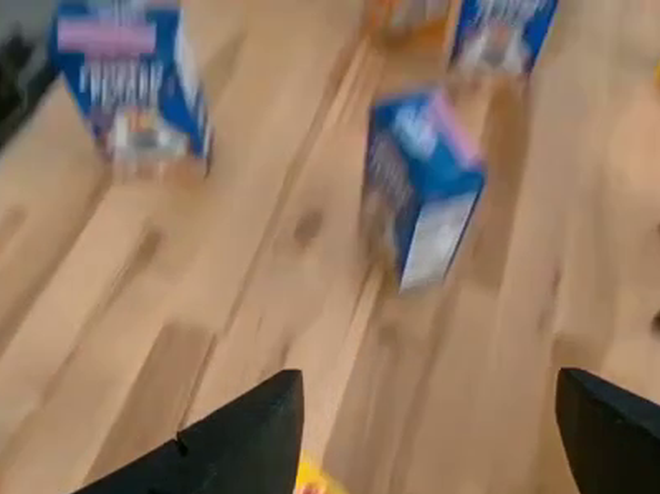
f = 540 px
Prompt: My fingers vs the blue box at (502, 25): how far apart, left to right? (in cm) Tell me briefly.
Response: 8.3 centimeters right, more or less.

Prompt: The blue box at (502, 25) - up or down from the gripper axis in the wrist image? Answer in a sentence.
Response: Camera frame says up.

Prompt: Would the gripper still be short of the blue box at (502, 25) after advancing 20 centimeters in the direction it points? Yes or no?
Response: Yes

